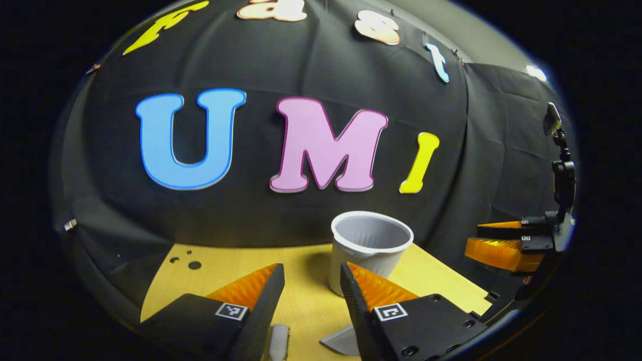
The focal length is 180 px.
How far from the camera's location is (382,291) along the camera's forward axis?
0.259ft

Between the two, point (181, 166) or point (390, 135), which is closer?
point (181, 166)

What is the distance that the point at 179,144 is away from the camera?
320 millimetres

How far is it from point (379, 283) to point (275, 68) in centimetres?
46.7

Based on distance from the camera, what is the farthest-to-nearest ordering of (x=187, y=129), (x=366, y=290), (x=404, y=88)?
(x=404, y=88)
(x=187, y=129)
(x=366, y=290)

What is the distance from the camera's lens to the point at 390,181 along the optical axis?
1.841ft

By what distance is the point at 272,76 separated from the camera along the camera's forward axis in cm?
33.8

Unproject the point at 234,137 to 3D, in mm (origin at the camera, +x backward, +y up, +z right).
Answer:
(-368, 115, -200)

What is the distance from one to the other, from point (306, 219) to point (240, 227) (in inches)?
7.93

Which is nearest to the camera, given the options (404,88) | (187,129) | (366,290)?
(366,290)

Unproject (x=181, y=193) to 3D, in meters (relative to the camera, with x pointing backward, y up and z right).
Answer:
(-0.362, -0.038, -0.365)

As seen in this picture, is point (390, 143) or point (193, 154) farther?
point (390, 143)

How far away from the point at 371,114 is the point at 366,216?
322 millimetres

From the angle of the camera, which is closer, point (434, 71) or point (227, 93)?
point (227, 93)

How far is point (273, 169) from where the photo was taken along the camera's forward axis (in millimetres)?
431

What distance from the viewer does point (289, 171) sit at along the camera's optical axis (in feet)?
1.446

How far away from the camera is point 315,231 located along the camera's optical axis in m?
0.552

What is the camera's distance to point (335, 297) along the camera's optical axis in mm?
380

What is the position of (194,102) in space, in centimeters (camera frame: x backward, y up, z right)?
(-29.7, 21.1, -29.0)

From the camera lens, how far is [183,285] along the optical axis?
0.299m

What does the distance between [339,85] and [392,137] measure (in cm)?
23.7

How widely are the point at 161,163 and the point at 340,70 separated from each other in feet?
1.739

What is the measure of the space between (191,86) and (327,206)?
1.728 feet
